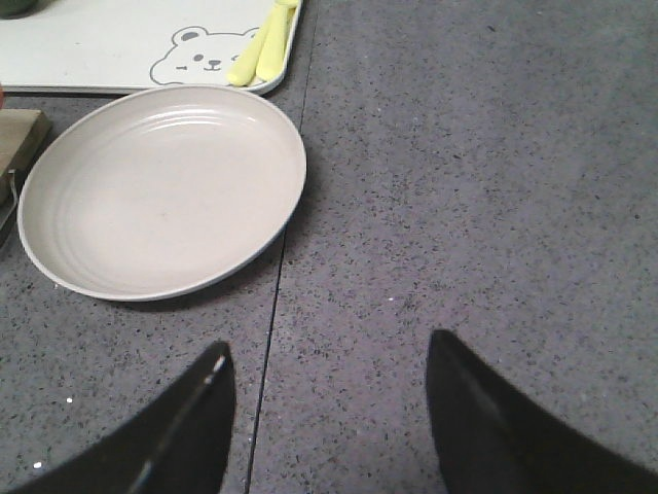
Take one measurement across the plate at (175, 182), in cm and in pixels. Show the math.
Real span ≈ 19.1 cm
Opposite edges: (25, 247), (299, 137)
Apparent span = sqrt((299 - 25)^2 + (247 - 137)^2) = 295 px
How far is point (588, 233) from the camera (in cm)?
32.0
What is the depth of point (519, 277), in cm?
30.5
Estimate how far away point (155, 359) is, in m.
0.29
